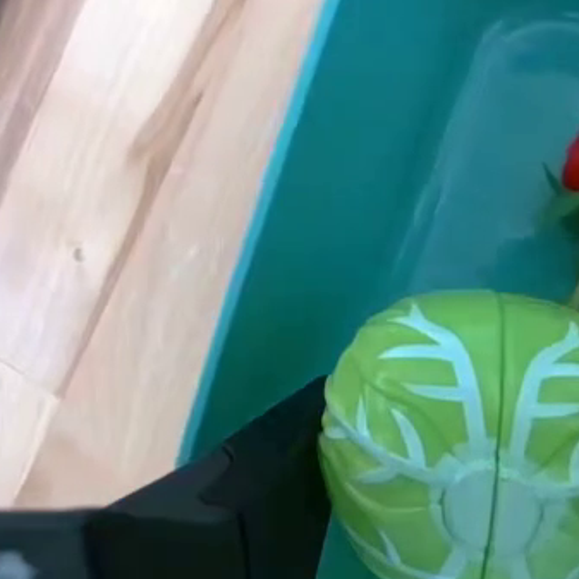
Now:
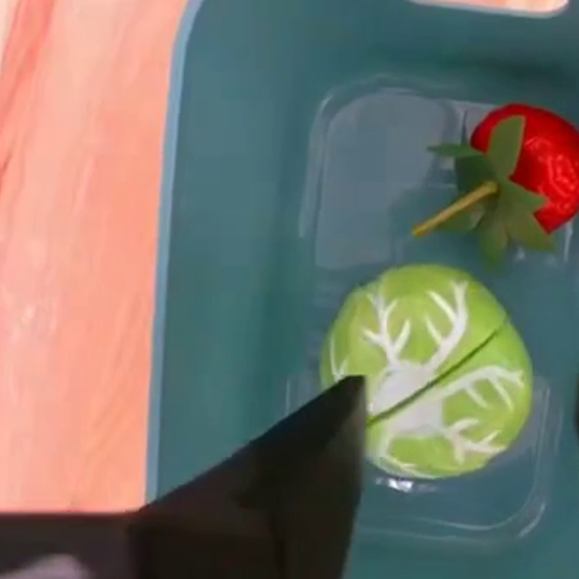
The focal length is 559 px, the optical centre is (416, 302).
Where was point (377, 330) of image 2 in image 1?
moved
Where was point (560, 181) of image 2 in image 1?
moved
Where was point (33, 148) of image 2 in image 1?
[227, 84]
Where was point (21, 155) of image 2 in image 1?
[214, 90]
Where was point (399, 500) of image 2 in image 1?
hidden
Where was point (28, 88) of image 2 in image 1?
[233, 24]
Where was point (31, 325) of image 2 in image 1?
[191, 265]
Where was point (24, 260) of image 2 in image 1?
[197, 196]
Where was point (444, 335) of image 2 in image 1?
moved
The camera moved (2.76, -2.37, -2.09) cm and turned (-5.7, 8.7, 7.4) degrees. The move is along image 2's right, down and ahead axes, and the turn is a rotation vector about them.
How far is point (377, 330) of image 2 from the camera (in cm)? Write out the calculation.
In image 1: it moved, so can't triangulate
Estimated depth ≈ 12.7 cm
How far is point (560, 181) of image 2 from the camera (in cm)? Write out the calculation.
In image 1: it moved, so can't triangulate
Estimated depth ≈ 13.7 cm
